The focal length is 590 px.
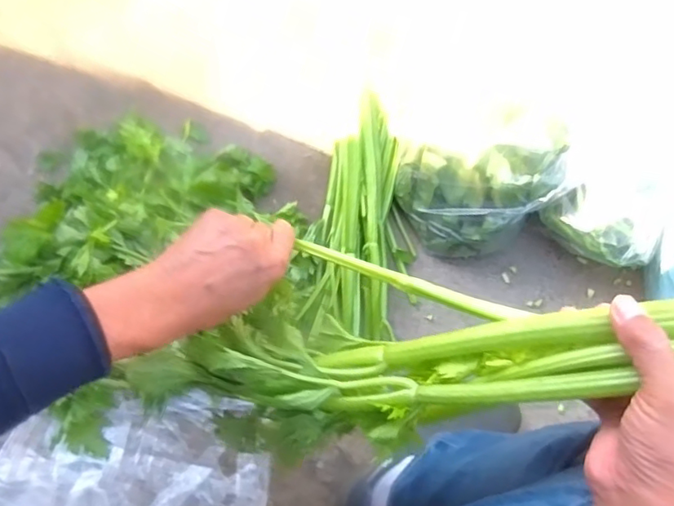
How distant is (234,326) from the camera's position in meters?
0.50

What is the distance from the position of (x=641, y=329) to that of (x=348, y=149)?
60.9 cm

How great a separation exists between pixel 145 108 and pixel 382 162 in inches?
17.00

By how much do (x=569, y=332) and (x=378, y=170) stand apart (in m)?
0.56

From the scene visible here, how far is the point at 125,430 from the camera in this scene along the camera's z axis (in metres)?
0.84

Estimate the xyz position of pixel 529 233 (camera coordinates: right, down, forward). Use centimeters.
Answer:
(31.2, -3.1, 93.5)

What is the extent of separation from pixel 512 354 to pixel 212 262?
23.1 centimetres

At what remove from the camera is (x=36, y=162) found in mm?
959

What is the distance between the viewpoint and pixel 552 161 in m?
0.79

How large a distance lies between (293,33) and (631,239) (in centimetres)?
66.6

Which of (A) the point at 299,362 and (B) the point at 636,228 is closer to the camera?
(A) the point at 299,362

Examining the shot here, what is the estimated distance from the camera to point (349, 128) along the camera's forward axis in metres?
1.00

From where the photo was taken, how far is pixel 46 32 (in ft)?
3.51

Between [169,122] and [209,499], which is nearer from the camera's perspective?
[209,499]

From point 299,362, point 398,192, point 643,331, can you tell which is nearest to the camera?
point 643,331

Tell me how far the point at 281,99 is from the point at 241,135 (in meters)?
0.10

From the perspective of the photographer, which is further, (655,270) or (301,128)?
(301,128)

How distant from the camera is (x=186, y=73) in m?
1.04

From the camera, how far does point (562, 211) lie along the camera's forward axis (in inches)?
33.61

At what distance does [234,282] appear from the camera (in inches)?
18.06

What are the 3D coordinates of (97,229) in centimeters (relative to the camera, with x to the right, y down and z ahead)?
(-32.7, -3.2, 81.3)

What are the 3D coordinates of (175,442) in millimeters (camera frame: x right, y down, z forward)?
(-230, 269, 848)

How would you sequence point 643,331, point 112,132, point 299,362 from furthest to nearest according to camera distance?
point 112,132, point 299,362, point 643,331
